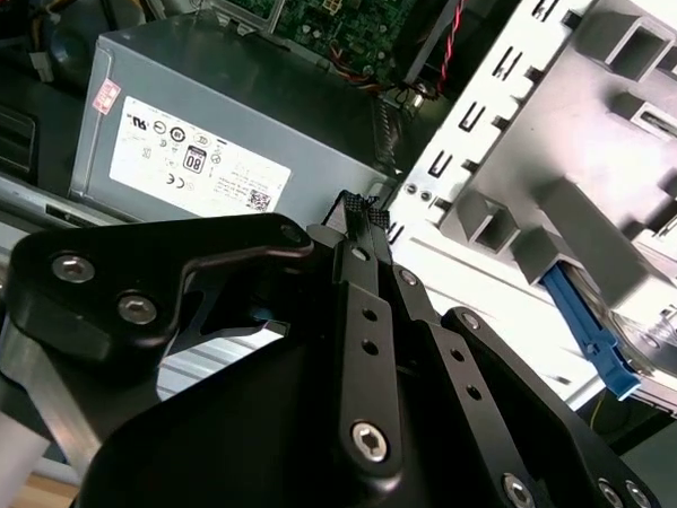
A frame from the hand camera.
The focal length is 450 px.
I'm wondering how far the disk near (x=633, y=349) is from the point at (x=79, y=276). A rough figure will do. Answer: Looks like 32 centimetres.
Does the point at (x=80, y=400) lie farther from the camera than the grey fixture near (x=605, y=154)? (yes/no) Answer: no
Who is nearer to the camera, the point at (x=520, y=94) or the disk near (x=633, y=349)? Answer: the disk near (x=633, y=349)
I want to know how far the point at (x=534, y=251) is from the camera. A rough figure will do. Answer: About 38 centimetres from the camera.
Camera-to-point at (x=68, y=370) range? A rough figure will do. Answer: I'd say 7 centimetres.
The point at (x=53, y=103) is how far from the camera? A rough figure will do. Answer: Depth: 31 centimetres.
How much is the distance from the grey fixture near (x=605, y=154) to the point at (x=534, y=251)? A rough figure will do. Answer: About 9 centimetres apart.
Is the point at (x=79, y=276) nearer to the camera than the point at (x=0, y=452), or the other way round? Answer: That would be the point at (x=79, y=276).
